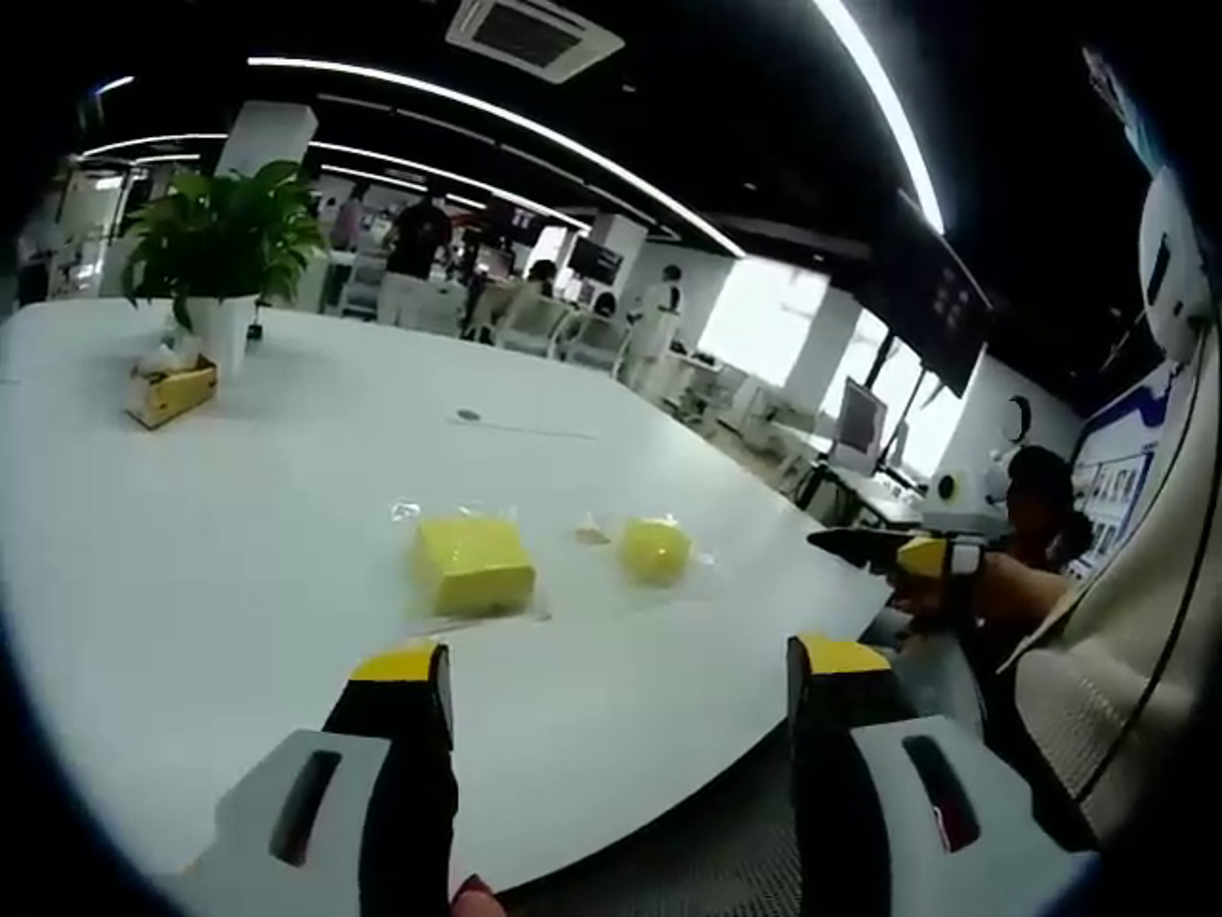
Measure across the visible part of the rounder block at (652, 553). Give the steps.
True size ~ 8.1 cm
Edges: (619, 553), (692, 553)
Size in the image = 692 - 619 = 73 px
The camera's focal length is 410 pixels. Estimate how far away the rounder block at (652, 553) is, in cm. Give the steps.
Depth = focal length * true size / size in the image = 410 * 8.1 / 73 = 45.5 cm
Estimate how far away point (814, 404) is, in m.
4.73
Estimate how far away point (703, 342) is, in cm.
585.5
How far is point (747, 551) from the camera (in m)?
0.59
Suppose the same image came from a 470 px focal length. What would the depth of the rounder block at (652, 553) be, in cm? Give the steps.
Depth = focal length * true size / size in the image = 470 * 8.1 / 73 = 52.2 cm
